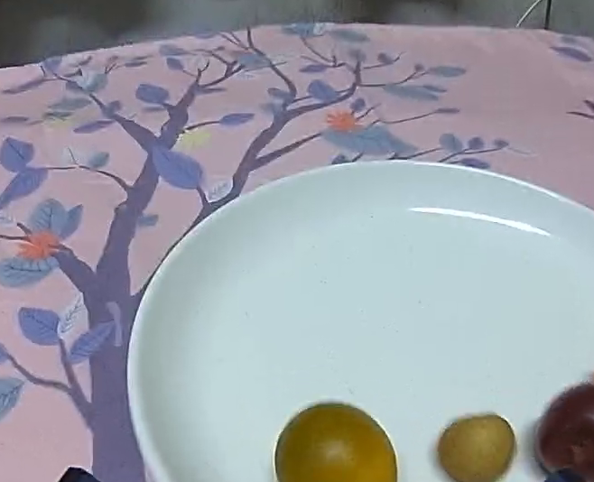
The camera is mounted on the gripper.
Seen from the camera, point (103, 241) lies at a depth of 0.299 meters.
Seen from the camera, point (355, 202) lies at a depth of 0.295 meters.
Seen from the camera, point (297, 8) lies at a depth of 0.992 meters.
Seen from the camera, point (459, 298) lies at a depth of 0.256 meters.
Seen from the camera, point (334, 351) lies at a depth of 0.231 meters.
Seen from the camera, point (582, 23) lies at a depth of 1.047 meters.
